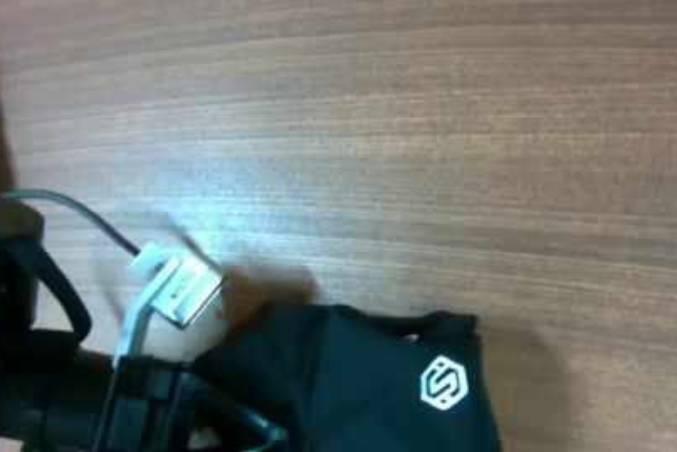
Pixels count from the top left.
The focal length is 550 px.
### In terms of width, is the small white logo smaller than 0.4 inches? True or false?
False.

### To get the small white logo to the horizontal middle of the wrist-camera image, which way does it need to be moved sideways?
Left.

